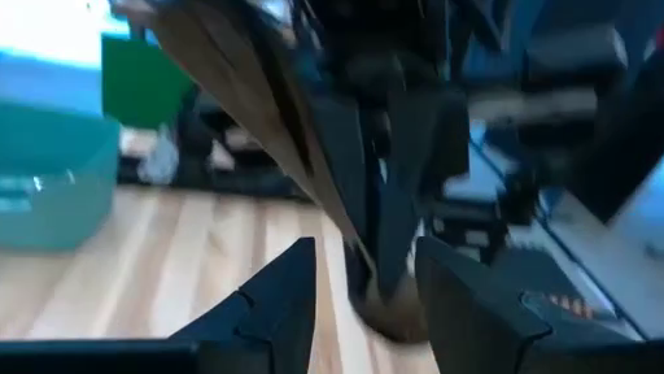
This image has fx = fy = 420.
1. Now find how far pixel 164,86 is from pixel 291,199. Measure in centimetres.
128.0 cm
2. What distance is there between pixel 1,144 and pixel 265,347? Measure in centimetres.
72.7 cm
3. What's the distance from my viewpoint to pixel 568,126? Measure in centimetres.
18.4 cm
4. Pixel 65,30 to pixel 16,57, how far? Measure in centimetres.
71.6 cm
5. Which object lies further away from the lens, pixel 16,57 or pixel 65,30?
pixel 65,30
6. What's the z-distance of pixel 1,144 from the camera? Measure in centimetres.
60.2 cm
